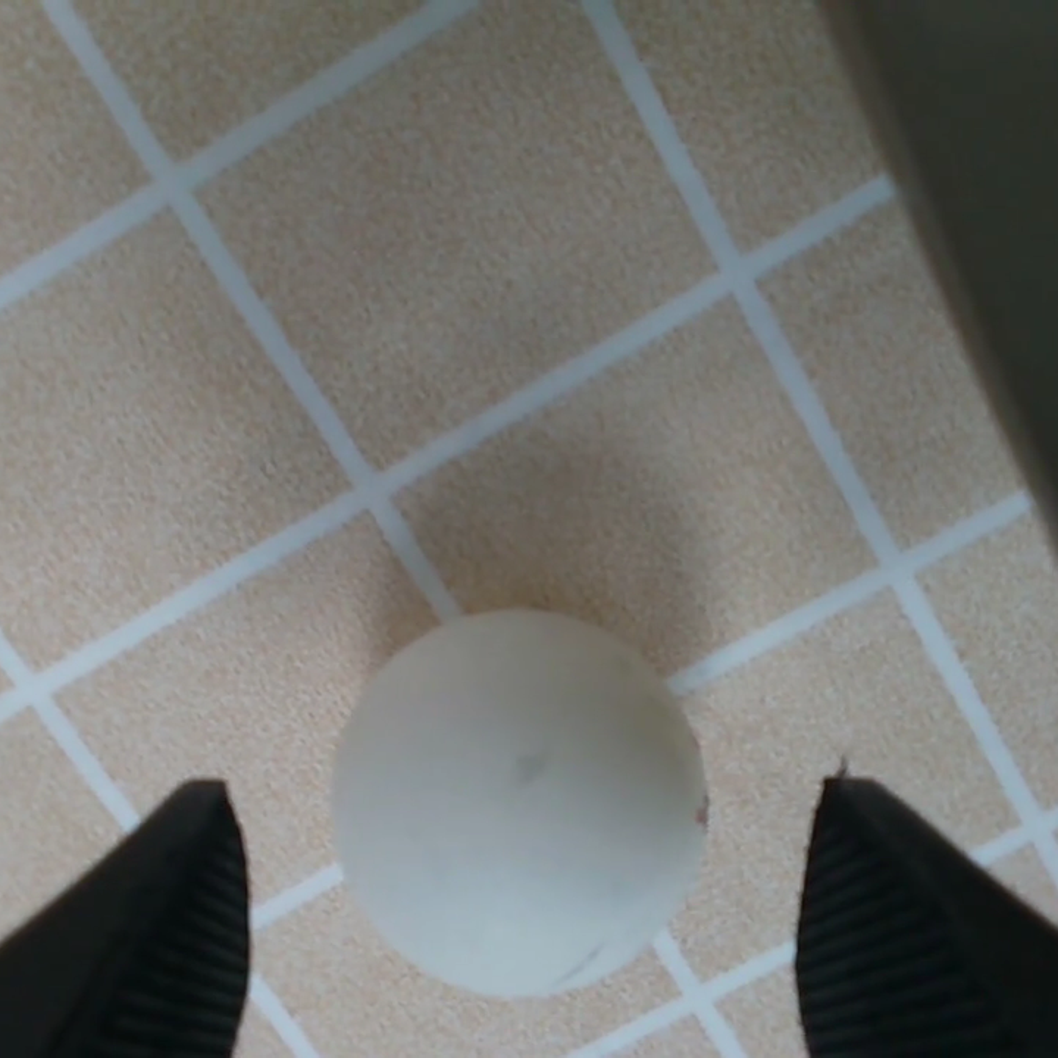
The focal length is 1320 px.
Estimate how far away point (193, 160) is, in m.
0.138
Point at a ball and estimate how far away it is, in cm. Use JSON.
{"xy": [522, 788], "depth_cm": 11.9}
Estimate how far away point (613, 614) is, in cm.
15.2
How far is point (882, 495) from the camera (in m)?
0.148
